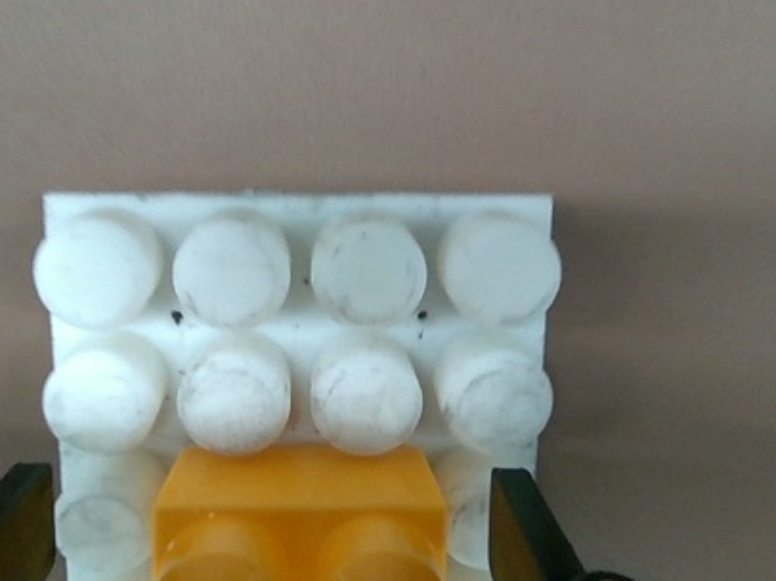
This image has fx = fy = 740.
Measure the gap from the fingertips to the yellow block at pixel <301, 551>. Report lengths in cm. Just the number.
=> 1.5
